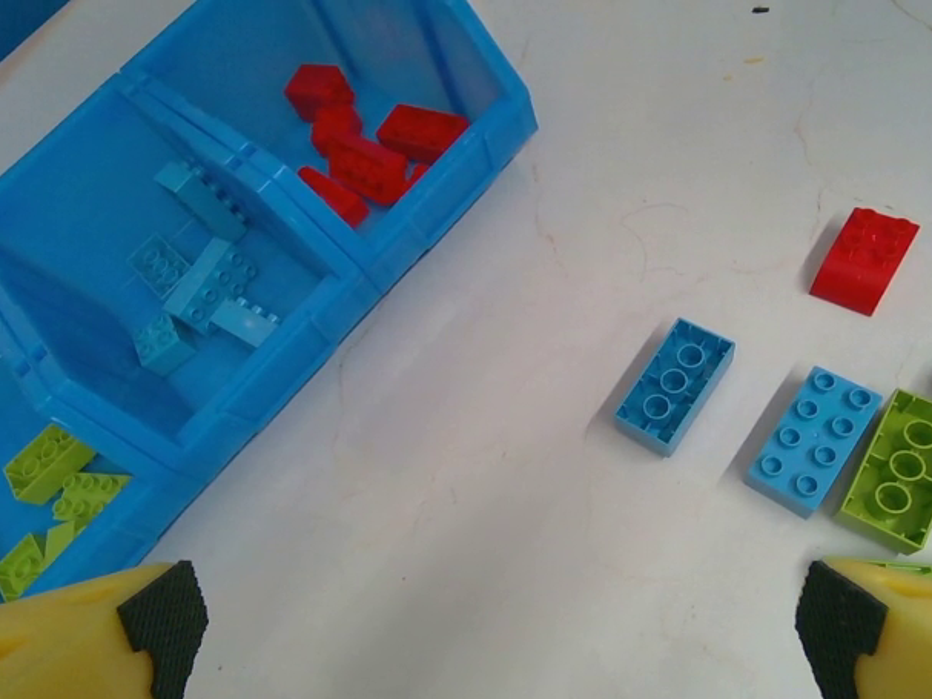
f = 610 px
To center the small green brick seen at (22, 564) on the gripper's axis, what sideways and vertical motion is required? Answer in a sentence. The gripper should go 0.292 m left and 0.200 m down.
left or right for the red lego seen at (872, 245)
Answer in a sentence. For the red lego seen at (872, 245), it's right.
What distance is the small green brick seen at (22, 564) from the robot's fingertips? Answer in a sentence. I estimate 0.412 m.
